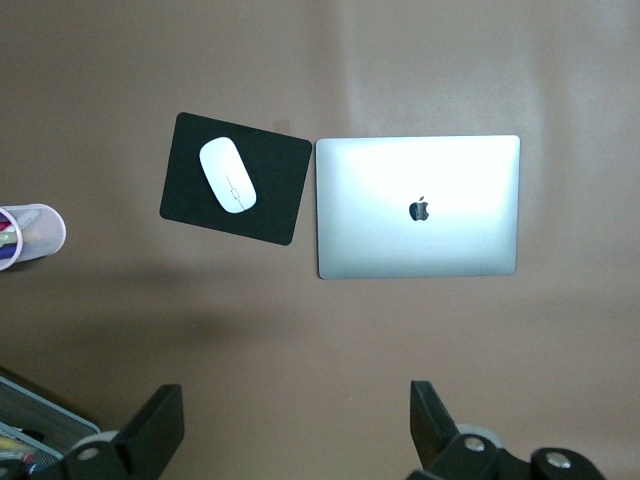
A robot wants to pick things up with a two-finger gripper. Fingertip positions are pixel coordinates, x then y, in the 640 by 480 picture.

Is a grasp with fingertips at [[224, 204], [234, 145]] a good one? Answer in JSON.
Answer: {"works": false, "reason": "too_narrow"}

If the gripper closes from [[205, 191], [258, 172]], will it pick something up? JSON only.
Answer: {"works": true}

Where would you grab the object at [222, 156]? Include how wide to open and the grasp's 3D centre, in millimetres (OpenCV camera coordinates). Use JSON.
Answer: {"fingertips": [[206, 186], [252, 165]], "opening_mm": 77, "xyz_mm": [-141, -103, 582]}

